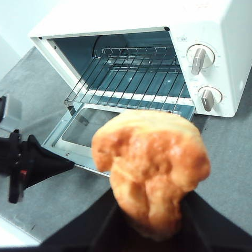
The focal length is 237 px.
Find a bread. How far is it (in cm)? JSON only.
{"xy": [151, 170], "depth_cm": 8.3}
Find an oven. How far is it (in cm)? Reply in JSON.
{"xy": [218, 47], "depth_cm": 28.3}
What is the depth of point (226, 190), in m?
0.347
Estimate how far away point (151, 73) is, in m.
0.534
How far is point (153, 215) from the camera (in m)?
0.085
